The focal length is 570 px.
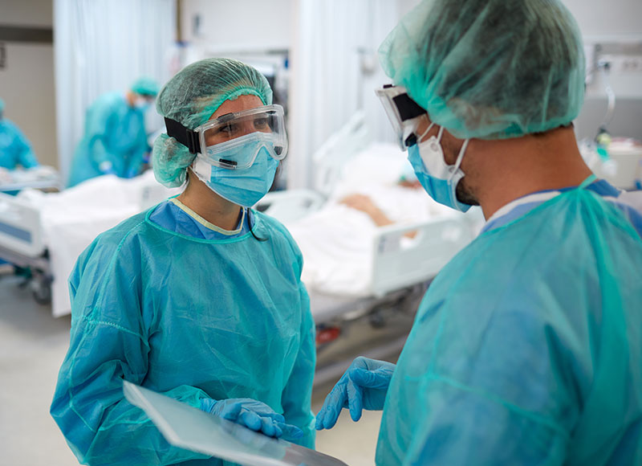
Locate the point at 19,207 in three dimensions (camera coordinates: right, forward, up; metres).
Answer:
(-1.88, 3.58, 0.16)

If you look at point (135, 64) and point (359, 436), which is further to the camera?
point (135, 64)

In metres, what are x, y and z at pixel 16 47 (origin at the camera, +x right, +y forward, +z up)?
(-3.68, 6.93, 2.24)

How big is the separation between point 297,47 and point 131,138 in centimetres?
176

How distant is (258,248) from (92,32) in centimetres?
541

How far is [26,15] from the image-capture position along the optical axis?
691 centimetres

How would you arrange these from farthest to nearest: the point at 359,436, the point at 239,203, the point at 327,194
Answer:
the point at 327,194 → the point at 359,436 → the point at 239,203

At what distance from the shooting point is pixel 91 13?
5832mm

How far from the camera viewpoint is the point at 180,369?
1.24 meters

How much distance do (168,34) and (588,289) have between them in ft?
22.0

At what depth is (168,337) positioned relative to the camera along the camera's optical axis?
4.00ft

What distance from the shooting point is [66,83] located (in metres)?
5.80

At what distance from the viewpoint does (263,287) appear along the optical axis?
4.47 ft

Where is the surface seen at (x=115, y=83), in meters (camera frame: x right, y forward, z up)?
(-2.21, 6.20, 1.61)

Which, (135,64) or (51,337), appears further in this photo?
(135,64)

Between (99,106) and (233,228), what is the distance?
421 centimetres

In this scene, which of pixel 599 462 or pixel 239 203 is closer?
pixel 599 462

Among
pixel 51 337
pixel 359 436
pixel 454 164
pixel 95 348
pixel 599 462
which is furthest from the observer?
pixel 51 337

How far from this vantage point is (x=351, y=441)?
2715 millimetres

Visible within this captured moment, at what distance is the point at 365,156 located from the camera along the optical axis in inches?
187

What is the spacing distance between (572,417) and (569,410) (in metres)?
0.01

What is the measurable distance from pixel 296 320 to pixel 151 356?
14.3 inches

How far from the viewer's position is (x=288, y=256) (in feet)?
4.83
